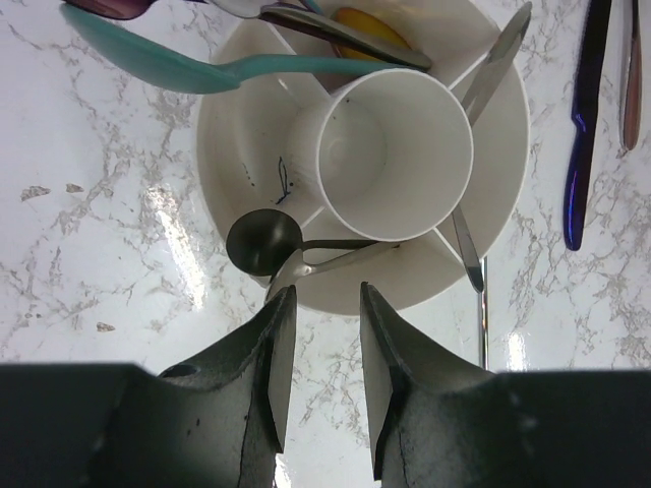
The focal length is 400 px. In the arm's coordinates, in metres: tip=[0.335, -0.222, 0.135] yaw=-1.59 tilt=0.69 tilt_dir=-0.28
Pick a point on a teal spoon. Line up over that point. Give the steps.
Teal spoon: at (204, 71)
Where the gripper would land: (309, 265)
Gap right in the image ≈ -0.036 m
Gap up in the image ≈ 0.069 m
Image right, in the arm's axes = (cos(yaw), sin(yaw)) = (cos(-1.59), sin(-1.59)) = (-0.019, -1.000)
Image up, in the arm's axes = (-sin(yaw), cos(yaw)) = (1.000, -0.019)
Move = gap right * image right + gap up * image up = -0.036 * (-0.019, -1.000) + 0.069 * (1.000, -0.019) = (0.070, 0.035) m
Target = tip + move = (0.335, -0.222) + (0.070, 0.035) = (0.405, -0.187) m
Distance to move = sqrt(0.070^2 + 0.035^2) = 0.078 m
Already lined up (within 0.02 m)? 0.078 >= 0.02, so no
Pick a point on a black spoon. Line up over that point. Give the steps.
Black spoon: at (265, 243)
Where the gripper would land: (309, 265)
Gap right in the image ≈ -0.021 m
Gap up in the image ≈ 0.018 m
Image right, in the arm's axes = (cos(yaw), sin(yaw)) = (cos(-1.59), sin(-1.59)) = (-0.019, -1.000)
Image up, in the arm's axes = (-sin(yaw), cos(yaw)) = (1.000, -0.019)
Move = gap right * image right + gap up * image up = -0.021 * (-0.019, -1.000) + 0.018 * (1.000, -0.019) = (0.018, 0.021) m
Target = tip + move = (0.335, -0.222) + (0.018, 0.021) = (0.353, -0.201) m
Distance to move = sqrt(0.018^2 + 0.021^2) = 0.028 m
Already lined up (within 0.02 m)? 0.028 >= 0.02, so no
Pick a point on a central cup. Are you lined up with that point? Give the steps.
Central cup: at (396, 153)
Where the gripper would land: (309, 265)
Gap right in the image ≈ 0.055 m
Gap up in the image ≈ 0.053 m
Image right, in the arm's axes = (cos(yaw), sin(yaw)) = (cos(-1.59), sin(-1.59)) = (-0.019, -1.000)
Image up, in the arm's axes = (-sin(yaw), cos(yaw)) = (1.000, -0.019)
Move = gap right * image right + gap up * image up = 0.055 * (-0.019, -1.000) + 0.053 * (1.000, -0.019) = (0.052, -0.056) m
Target = tip + move = (0.335, -0.222) + (0.052, -0.056) = (0.387, -0.278) m
Distance to move = sqrt(0.052^2 + (-0.056)^2) = 0.076 m
Lined up (within 0.02 m)? 0.076 >= 0.02, so no
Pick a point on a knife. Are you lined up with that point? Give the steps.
Knife: at (580, 153)
Where the gripper would land: (309, 265)
Gap right in the image ≈ 0.217 m
Gap up in the image ≈ 0.054 m
Image right, in the arm's axes = (cos(yaw), sin(yaw)) = (cos(-1.59), sin(-1.59)) = (-0.019, -1.000)
Image up, in the arm's axes = (-sin(yaw), cos(yaw)) = (1.000, -0.019)
Move = gap right * image right + gap up * image up = 0.217 * (-0.019, -1.000) + 0.054 * (1.000, -0.019) = (0.050, -0.218) m
Target = tip + move = (0.335, -0.222) + (0.050, -0.218) = (0.385, -0.440) m
Distance to move = sqrt(0.050^2 + (-0.218)^2) = 0.224 m
Lined up (within 0.02 m)? 0.224 >= 0.02, so no
